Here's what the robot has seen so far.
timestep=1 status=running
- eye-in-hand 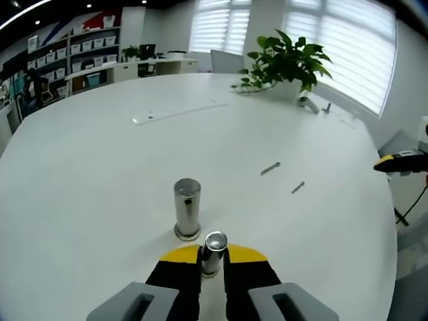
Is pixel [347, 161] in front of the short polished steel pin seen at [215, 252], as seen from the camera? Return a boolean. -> False
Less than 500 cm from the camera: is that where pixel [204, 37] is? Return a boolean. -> True
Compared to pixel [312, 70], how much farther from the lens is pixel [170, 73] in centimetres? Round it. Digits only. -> 228
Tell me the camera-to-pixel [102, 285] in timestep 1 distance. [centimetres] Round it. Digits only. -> 9
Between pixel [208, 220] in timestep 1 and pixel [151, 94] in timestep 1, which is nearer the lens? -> pixel [208, 220] in timestep 1
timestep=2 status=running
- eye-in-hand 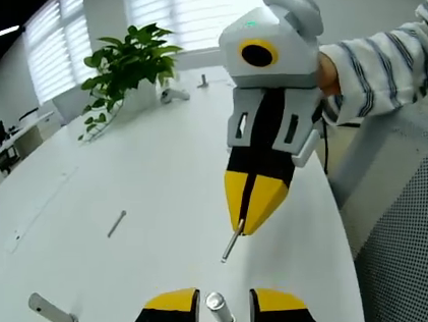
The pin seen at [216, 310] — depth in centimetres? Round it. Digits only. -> 12
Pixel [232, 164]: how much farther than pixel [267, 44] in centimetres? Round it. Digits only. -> 4
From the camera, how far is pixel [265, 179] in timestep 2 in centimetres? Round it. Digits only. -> 15
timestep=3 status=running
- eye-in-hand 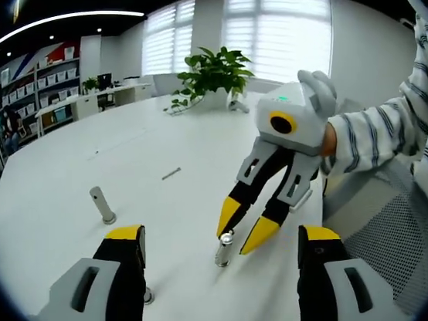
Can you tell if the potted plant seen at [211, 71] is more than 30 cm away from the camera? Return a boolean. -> True
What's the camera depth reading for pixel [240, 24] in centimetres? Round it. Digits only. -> 191
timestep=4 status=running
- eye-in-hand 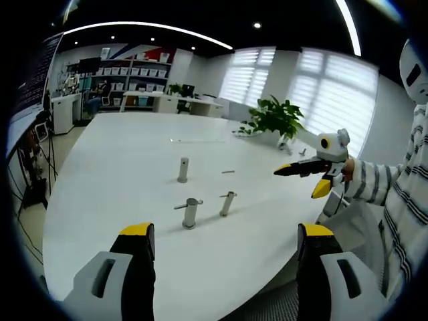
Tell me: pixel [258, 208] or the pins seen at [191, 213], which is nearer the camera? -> pins seen at [191, 213]
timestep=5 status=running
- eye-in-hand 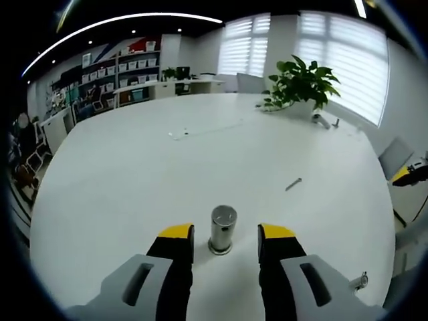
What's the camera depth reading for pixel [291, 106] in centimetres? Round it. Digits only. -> 70
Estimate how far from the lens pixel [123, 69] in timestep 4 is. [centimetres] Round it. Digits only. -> 302
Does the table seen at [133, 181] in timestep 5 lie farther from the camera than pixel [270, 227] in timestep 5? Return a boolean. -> True
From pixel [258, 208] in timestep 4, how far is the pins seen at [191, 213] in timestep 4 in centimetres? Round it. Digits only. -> 20
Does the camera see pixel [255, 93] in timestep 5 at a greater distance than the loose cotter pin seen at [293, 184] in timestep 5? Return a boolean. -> True
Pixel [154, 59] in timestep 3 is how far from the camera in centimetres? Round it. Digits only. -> 313
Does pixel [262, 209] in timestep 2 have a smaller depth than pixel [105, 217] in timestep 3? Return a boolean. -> True
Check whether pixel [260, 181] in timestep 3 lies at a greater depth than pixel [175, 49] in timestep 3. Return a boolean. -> False
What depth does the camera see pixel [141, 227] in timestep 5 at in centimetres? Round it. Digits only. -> 14
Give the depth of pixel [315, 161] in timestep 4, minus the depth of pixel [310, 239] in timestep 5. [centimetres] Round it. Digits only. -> 15
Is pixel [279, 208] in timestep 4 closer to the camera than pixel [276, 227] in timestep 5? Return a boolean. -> False
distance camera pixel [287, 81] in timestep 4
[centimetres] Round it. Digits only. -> 235
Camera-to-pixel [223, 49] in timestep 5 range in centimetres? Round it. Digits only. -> 302
